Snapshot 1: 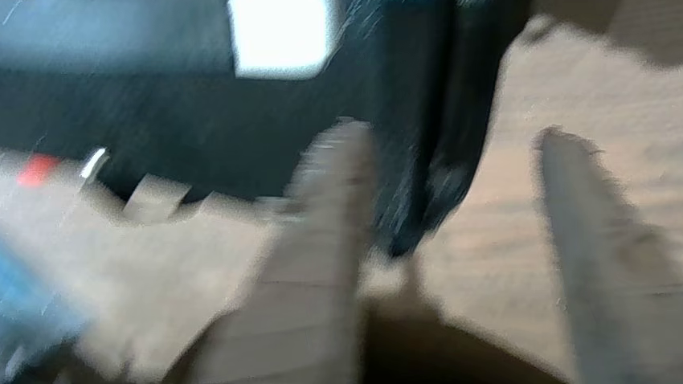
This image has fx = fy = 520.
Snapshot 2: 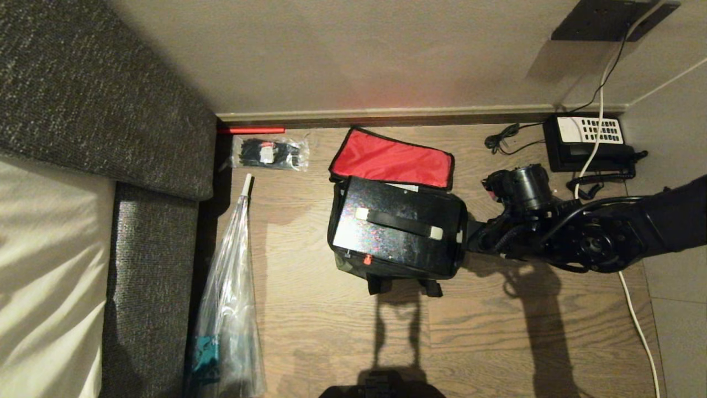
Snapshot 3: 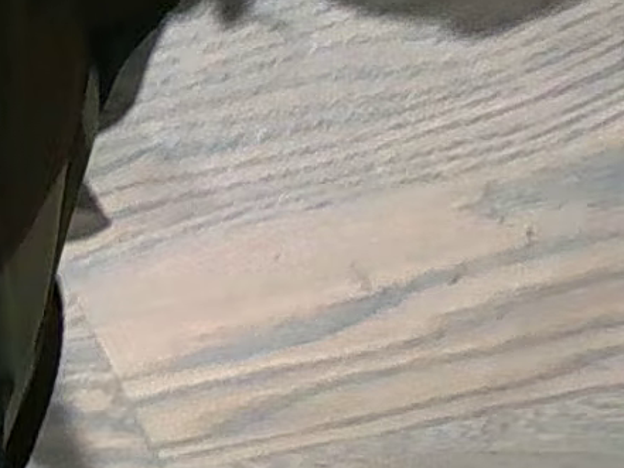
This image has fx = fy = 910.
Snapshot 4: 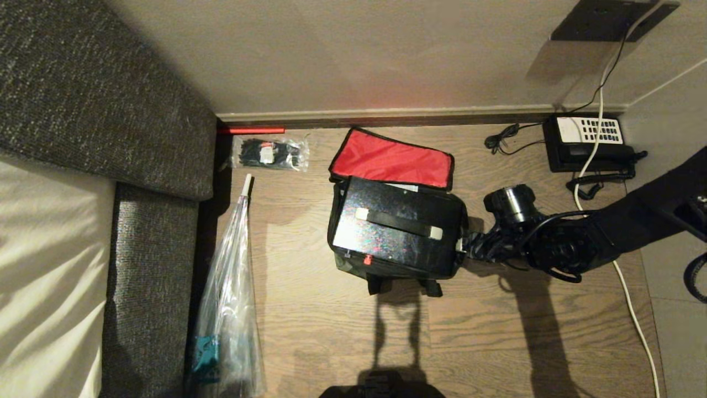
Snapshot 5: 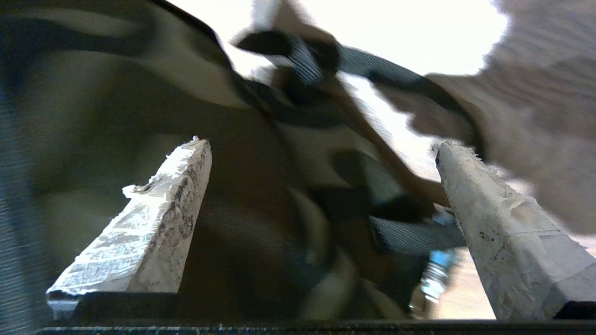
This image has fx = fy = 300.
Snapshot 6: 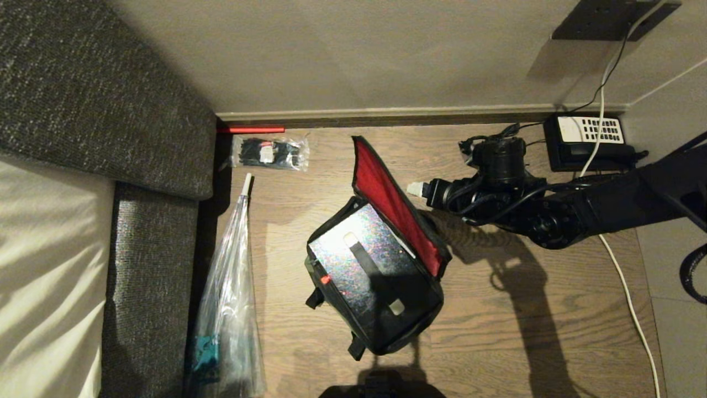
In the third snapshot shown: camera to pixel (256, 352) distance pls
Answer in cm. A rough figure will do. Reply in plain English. Its depth is about 34 centimetres.
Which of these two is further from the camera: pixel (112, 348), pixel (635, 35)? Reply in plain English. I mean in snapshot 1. Pixel (112, 348) sits farther back.
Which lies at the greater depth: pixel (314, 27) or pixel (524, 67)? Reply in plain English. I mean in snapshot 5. Pixel (314, 27), it's more distant.
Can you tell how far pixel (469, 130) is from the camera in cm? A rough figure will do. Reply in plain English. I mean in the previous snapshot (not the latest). Looks like 26 centimetres.
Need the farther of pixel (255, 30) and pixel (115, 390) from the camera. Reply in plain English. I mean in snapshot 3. It would be pixel (115, 390).
